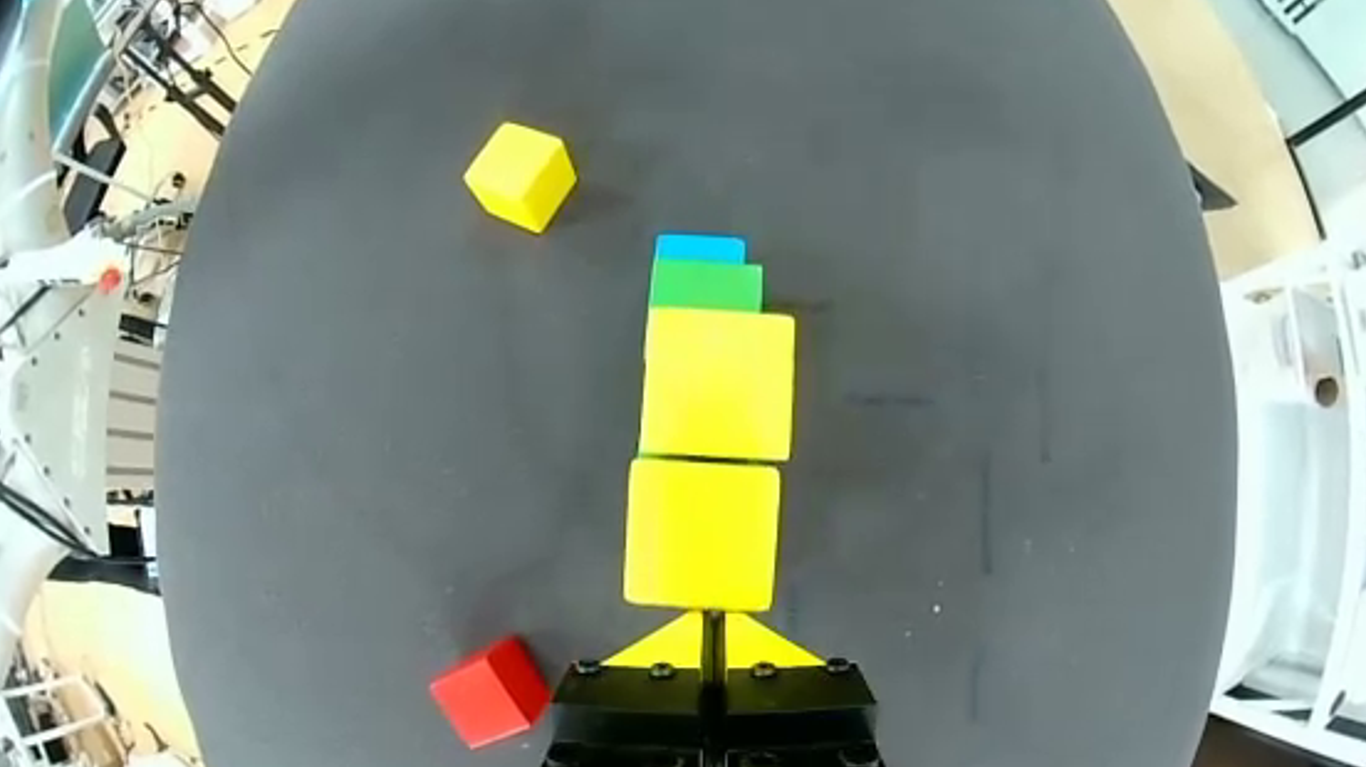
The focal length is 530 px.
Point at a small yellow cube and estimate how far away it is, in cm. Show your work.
Location: (721, 367)
Edge pixels: (645, 380), (794, 389)
Size in the image = sqrt((794 - 645)^2 + (389 - 380)^2) = 149 px
Actual size ≈ 2.9 cm
Depth = focal length * actual size / size in the image = 530 * 2.9 / 149 = 10.3 cm
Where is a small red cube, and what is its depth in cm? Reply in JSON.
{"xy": [488, 696], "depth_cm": 14.9}
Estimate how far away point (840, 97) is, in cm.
20.8
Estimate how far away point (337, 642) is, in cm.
17.3
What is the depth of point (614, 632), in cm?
18.2
